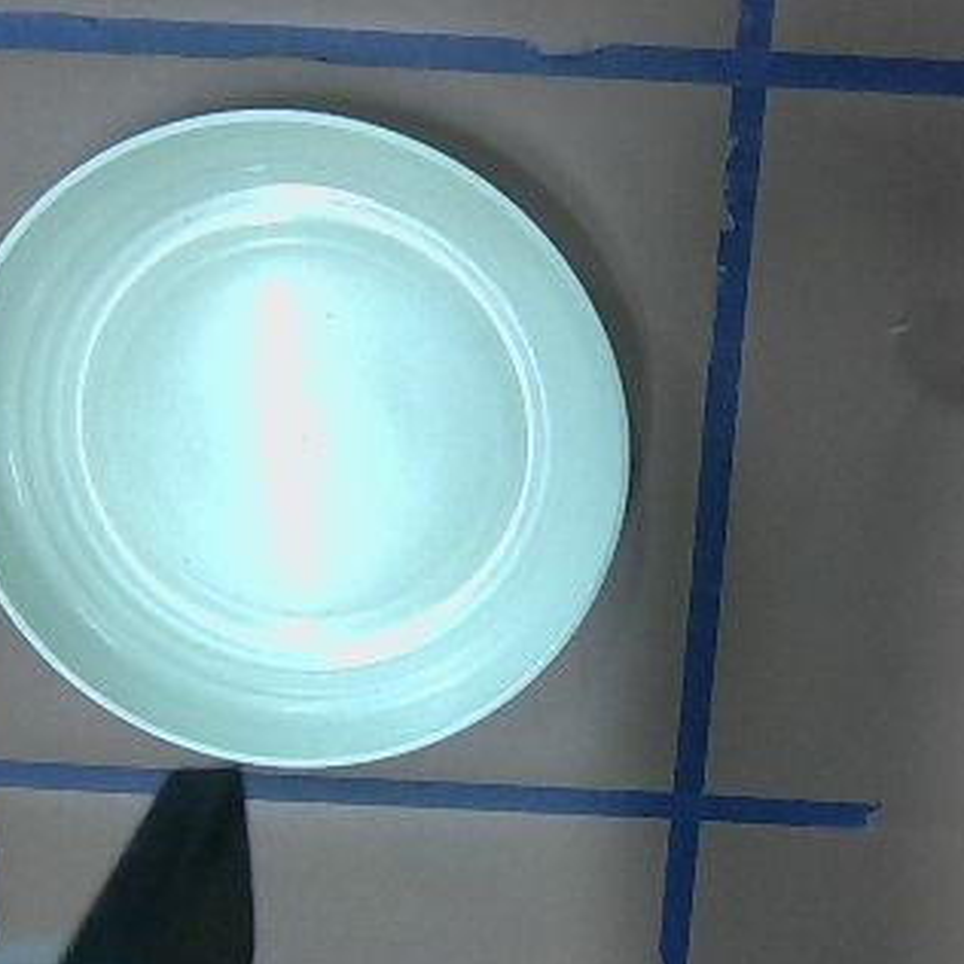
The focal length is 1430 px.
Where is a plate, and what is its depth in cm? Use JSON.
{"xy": [291, 413], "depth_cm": 42.7}
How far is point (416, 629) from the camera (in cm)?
44.2
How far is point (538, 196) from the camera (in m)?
0.415
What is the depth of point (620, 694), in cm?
46.0
